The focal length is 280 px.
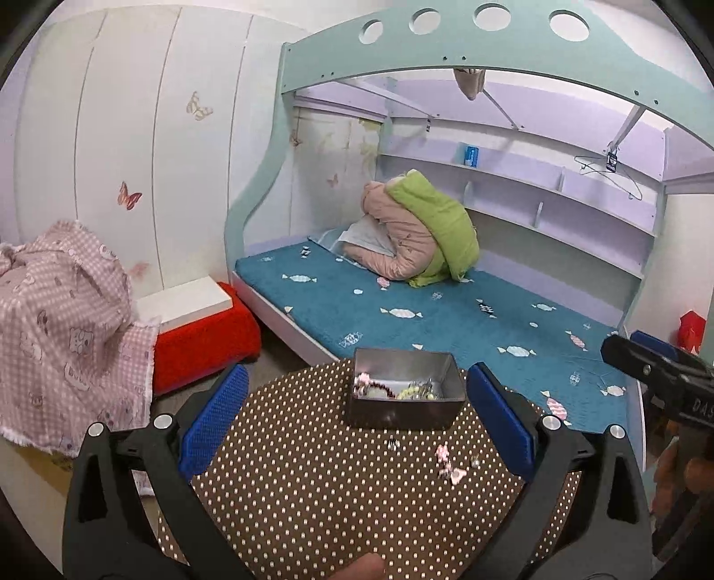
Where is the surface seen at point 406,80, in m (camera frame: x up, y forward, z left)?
(1.501, 1.546, -0.355)

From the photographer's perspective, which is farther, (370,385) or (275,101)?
(275,101)

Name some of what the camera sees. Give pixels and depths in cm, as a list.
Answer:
- brown polka-dot table [303,499]: 22.8 cm
- grey metal box [404,408]: 30.4 cm
- white box [186,300]: 107.7 cm
- teal candy-print cover [446,312]: 116.0 cm

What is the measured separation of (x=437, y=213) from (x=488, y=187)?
458 mm

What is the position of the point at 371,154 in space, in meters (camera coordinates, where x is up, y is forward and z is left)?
(0.969, 1.830, -0.103)

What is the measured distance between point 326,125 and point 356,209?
0.66 meters

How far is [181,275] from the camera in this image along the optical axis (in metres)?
1.20

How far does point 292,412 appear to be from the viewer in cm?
33.9

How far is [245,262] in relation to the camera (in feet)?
4.53

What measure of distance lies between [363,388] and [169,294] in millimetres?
1177

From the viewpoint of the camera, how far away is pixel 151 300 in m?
1.04

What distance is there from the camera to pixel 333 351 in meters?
0.91

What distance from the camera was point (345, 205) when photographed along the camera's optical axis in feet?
6.08

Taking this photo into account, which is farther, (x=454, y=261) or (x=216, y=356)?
(x=454, y=261)

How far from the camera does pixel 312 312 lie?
106.8 cm

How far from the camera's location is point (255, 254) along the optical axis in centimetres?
149.1

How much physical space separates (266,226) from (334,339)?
86.8 centimetres

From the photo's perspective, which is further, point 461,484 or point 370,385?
point 370,385
